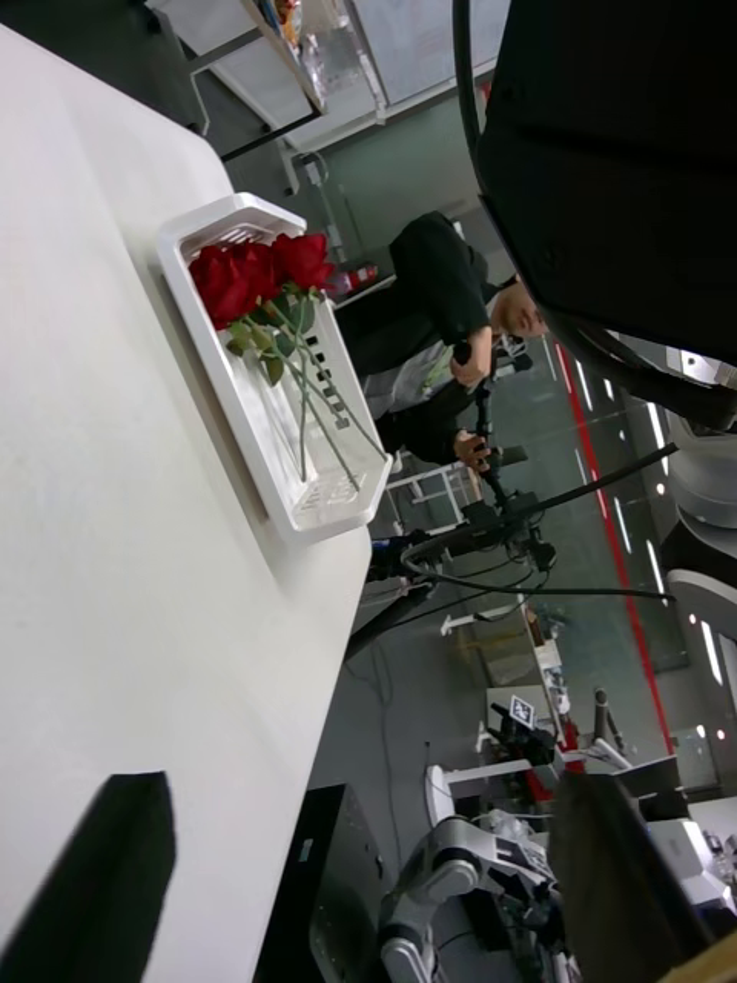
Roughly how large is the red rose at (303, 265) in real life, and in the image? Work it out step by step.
Real span ≈ 6.0 cm
Edge pixels: (299, 237), (308, 290)
Span in the image = √((308 - 299)² + (290 - 237)²) = 54 px
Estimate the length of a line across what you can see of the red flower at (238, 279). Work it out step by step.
Real span ≈ 6.7 cm
Edge pixels: (224, 247), (251, 309)
Span in the image = √((251 - 224)² + (309 - 247)²) = 68 px
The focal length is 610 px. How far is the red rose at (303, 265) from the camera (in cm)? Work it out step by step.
Depth = focal length × real span / span in the image = 610 × 6.0 / 54 = 67.8 cm
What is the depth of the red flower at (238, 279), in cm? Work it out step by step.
Depth = focal length × real span / span in the image = 610 × 6.7 / 68 = 60.1 cm
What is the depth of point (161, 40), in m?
3.022
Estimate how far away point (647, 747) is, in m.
6.076
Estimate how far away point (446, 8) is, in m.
3.443
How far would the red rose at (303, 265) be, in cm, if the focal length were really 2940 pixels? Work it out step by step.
Depth = focal length × real span / span in the image = 2940 × 6.0 / 54 = 326.7 cm
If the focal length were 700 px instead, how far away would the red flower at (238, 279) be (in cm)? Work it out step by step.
Depth = focal length × real span / span in the image = 700 × 6.7 / 68 = 69.0 cm
